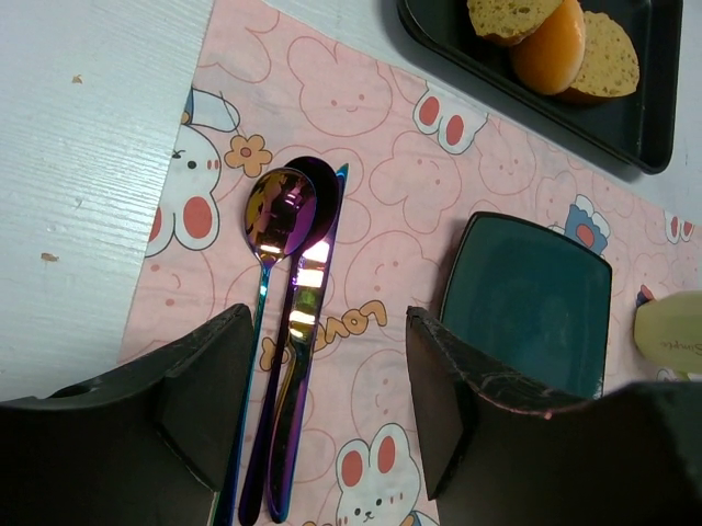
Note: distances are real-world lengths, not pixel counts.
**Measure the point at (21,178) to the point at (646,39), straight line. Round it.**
Straight line: 59 cm.

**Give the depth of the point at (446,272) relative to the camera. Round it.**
The depth is 31 cm.

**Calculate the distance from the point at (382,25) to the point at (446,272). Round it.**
The distance is about 18 cm.

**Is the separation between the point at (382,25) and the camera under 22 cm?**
no

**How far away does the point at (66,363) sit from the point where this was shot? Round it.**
20 cm.

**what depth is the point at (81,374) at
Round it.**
The camera is 20 cm from the point at (81,374).

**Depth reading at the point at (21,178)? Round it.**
20 cm or so.

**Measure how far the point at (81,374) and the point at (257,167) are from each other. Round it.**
14 cm

